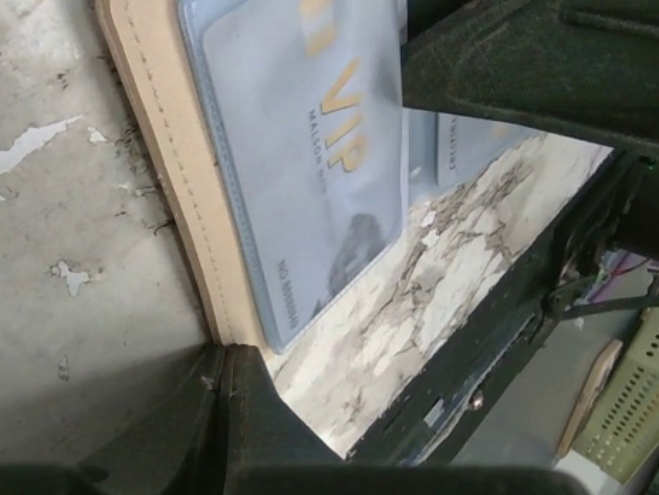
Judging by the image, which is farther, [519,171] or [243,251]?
[519,171]

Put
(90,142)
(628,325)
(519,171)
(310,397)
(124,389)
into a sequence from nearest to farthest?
(90,142), (124,389), (310,397), (519,171), (628,325)

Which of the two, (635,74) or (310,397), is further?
(310,397)

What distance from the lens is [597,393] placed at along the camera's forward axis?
766 mm

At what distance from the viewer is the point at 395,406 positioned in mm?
266

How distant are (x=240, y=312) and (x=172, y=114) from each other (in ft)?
0.171

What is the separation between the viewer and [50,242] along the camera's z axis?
0.323 feet

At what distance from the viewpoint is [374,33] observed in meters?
0.133

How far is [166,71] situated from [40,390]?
62 mm

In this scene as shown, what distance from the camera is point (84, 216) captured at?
0.102 meters

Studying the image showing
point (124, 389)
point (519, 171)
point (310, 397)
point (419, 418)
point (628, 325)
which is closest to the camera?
point (124, 389)

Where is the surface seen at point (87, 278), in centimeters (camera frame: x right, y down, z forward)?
(-4.4, 0.5, 10.7)

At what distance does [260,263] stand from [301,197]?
0.017 metres

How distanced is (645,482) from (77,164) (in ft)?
8.535

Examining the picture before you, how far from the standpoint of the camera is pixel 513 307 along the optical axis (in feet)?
1.158

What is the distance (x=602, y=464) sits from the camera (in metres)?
0.940

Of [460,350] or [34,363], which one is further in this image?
[460,350]

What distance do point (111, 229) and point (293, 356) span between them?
8.4 cm

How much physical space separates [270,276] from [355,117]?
40mm

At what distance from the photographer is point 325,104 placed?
0.425 feet

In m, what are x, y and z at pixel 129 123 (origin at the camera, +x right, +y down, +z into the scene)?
(-0.034, -0.021, 0.103)

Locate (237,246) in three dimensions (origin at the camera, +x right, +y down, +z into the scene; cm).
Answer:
(-1.9, 0.0, 12.7)

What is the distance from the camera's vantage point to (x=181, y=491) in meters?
0.062
